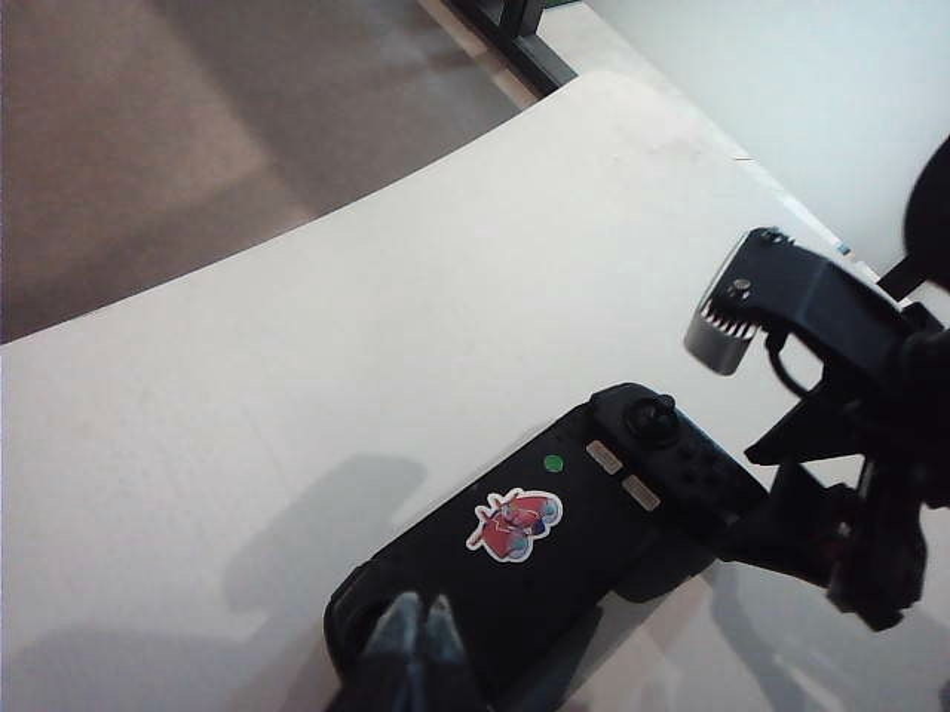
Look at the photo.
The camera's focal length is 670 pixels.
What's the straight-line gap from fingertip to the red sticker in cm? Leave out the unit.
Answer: 23.2
